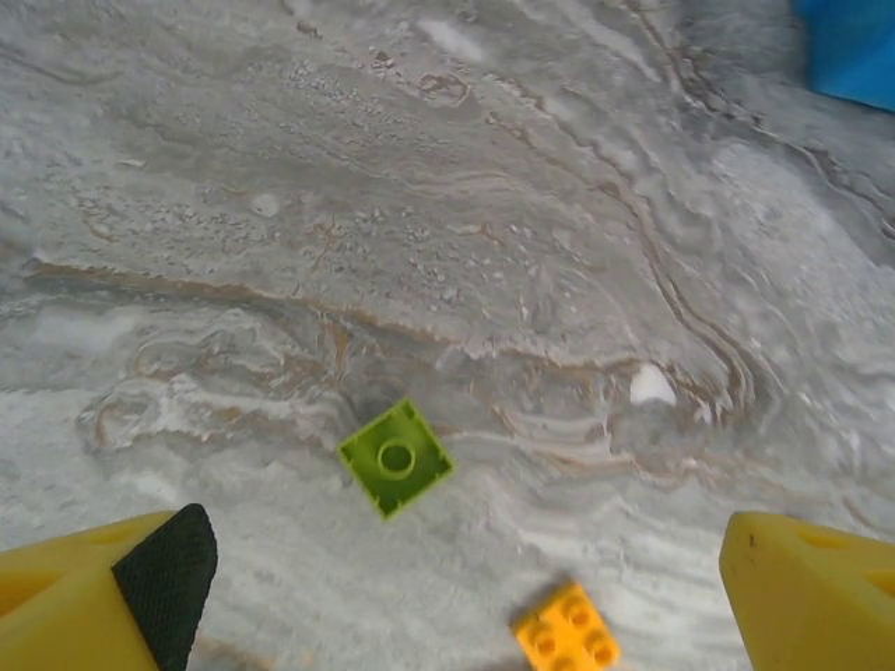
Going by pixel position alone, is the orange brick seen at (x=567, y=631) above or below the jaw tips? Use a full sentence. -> The orange brick seen at (x=567, y=631) appears below the jaw tips in the image.
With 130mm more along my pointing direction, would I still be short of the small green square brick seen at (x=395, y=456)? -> No.
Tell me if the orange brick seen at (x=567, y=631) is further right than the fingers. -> Yes.
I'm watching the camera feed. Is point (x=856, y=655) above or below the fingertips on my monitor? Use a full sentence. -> Point (x=856, y=655) appears below the fingertips in the image.
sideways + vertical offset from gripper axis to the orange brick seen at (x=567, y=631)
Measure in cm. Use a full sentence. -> In the gripper's frame, pointing the fingers straight at the orange brick seen at (x=567, y=631) calls for a shift of 4.0cm to the right and 11.8cm down.
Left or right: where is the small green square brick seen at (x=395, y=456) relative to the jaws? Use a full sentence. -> For alignment with the small green square brick seen at (x=395, y=456), the direction of travel is left.
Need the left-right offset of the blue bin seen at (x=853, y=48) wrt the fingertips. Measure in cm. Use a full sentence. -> Lining my fingers up with the blue bin seen at (x=853, y=48) takes a sideways move of 17.2cm to the right.
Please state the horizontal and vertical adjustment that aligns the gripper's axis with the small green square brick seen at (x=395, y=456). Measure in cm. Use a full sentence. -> In the gripper frame, pointing the fingers straight at the small green square brick seen at (x=395, y=456) calls for a shift of 2.4cm to the left and 5.2cm down.
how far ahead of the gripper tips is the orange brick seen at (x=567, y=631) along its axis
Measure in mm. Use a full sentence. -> The approach-axis offset between the TCP and the orange brick seen at (x=567, y=631) is 70mm.
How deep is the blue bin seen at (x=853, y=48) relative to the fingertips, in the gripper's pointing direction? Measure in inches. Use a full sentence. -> The blue bin seen at (x=853, y=48) lies ahead of the gripper tips, along the gripper axis, by 8.0in.
